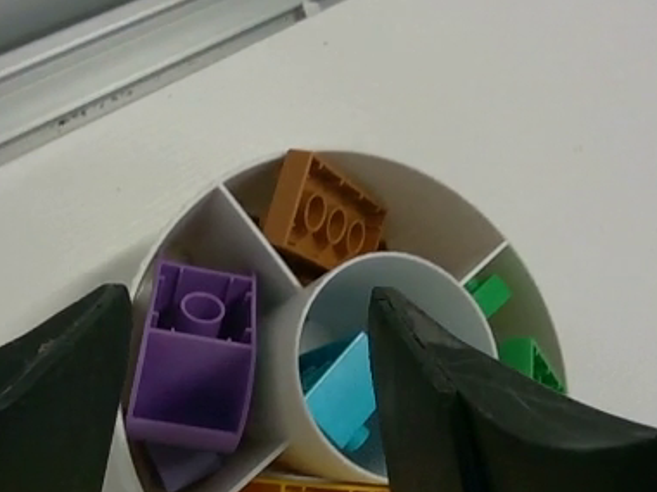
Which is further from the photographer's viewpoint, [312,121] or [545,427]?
[312,121]

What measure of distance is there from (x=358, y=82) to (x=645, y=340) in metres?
0.205

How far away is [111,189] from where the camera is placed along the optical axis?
29.0cm

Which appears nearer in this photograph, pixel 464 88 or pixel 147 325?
pixel 147 325

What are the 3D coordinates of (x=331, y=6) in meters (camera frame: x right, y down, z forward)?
(0.001, -0.139, 0.387)

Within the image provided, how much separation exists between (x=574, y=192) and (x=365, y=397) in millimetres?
233

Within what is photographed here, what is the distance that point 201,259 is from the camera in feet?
0.702

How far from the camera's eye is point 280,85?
338 mm

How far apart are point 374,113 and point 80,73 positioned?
0.149m

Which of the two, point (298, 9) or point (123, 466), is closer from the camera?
point (123, 466)

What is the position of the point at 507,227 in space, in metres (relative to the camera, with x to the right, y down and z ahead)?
(0.093, -0.010, 0.362)

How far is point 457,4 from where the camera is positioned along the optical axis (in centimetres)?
39.7

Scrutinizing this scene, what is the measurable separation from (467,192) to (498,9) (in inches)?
5.01

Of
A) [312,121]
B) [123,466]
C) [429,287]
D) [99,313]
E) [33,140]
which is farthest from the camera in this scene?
[312,121]

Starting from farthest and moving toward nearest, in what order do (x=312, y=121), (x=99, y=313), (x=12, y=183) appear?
(x=312, y=121) > (x=12, y=183) > (x=99, y=313)

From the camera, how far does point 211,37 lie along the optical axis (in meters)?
0.350

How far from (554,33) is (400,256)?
0.943 ft

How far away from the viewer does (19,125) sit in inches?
11.88

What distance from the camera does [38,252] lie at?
10.64 inches

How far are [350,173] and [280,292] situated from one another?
0.057 meters

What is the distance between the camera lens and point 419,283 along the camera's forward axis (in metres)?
0.201

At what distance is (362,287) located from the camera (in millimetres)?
200

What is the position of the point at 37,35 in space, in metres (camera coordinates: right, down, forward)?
(-0.151, -0.109, 0.334)
